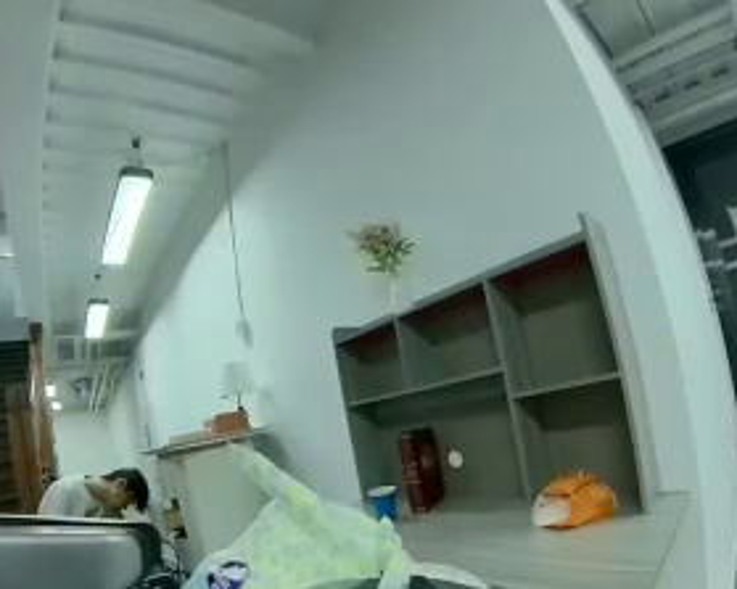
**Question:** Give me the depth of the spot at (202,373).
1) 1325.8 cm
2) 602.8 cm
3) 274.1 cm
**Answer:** 3

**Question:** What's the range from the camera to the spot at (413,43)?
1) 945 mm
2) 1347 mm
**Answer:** 2

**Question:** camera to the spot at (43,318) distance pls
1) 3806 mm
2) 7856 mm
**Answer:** 1

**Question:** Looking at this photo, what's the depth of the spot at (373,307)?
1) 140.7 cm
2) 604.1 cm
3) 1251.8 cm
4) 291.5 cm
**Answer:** 1

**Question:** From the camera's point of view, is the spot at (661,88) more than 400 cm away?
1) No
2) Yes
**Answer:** 1

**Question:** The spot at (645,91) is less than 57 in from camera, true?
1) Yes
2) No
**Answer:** 2

